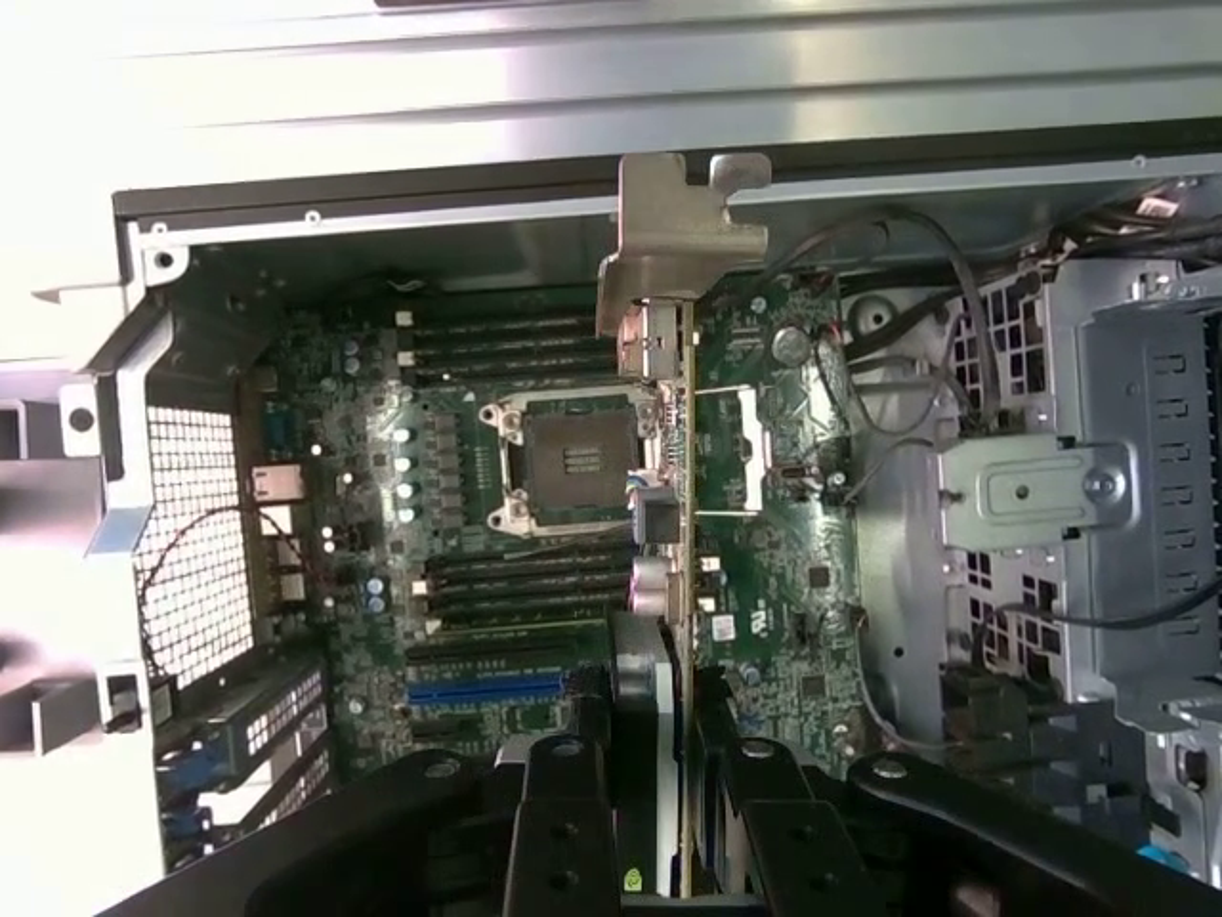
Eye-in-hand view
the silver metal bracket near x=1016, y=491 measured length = 8.3 cm
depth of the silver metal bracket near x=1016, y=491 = 32.1 cm
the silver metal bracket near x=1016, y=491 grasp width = 4.9 cm
